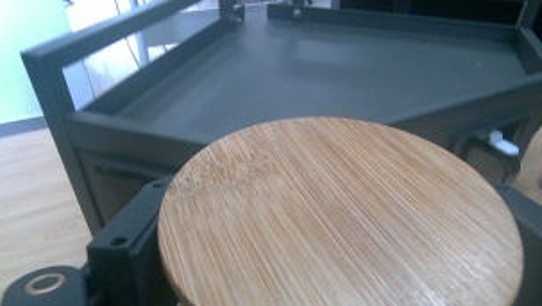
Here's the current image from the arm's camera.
### The surface at (106, 4) and the spot @ (340, 255): which of them is farther from the lens?
The surface at (106, 4).

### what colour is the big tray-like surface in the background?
It's dark grey.

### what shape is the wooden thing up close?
Round, like a flat disc.

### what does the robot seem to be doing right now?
It seems to be holding a round wooden piece in front of a dark tray-like surface.

